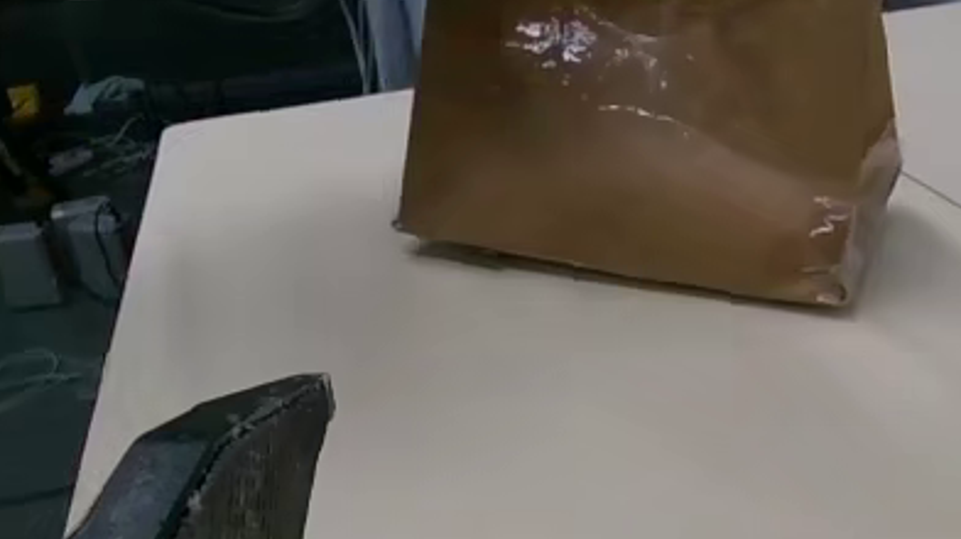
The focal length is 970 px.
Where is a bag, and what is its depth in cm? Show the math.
Pixel: (685, 128)
Opposite edges: (427, 13), (888, 79)
Apparent span = √((888 - 427)² + (79 - 13)²) = 466 px
Actual span ≈ 19.2 cm
Depth = focal length · actual span / apparent span = 970 · 19.2 / 466 = 40.0 cm
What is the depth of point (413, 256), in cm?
43.1
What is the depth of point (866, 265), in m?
0.367
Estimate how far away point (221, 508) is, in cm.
7.3
